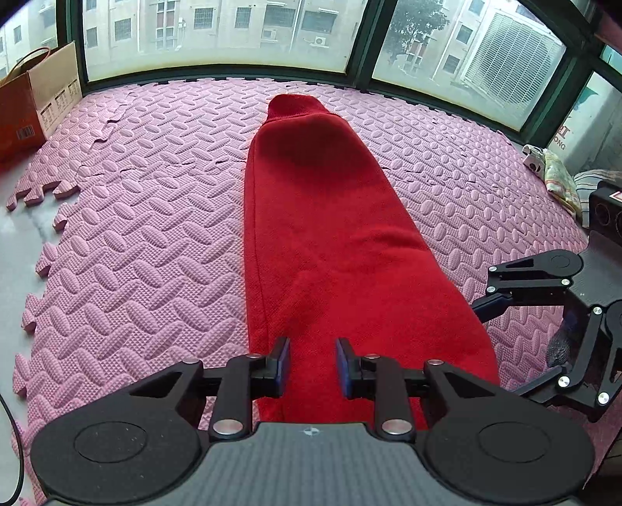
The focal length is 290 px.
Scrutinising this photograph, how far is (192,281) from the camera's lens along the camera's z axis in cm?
20.2

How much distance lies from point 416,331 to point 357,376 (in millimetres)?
78

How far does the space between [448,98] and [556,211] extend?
0.383m

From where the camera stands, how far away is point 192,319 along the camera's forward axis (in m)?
0.185

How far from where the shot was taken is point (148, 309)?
182mm

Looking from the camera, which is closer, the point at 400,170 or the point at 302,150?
the point at 302,150

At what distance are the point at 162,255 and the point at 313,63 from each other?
0.511 metres

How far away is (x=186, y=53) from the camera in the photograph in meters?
0.398

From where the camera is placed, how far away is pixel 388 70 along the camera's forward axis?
1.657 ft

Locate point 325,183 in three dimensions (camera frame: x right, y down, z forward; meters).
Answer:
(0.011, -0.080, 0.247)

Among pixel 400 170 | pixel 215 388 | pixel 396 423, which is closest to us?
pixel 396 423

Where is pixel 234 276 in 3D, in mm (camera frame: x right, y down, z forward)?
(-58, 2, 211)

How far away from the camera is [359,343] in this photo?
16.8 centimetres

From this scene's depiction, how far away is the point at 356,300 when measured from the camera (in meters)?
0.189

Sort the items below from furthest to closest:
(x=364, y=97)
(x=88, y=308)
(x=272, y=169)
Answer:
(x=364, y=97) → (x=272, y=169) → (x=88, y=308)

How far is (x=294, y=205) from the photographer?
0.756 feet

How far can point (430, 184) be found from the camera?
342 mm

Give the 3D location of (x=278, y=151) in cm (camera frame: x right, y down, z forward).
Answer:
(-3.2, -11.3, 24.9)

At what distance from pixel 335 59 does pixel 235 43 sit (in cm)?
20.6

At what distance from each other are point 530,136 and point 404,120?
0.565 m

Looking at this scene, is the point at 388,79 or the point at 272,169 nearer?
the point at 272,169

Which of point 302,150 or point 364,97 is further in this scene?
point 364,97

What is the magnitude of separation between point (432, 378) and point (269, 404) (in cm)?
9.7
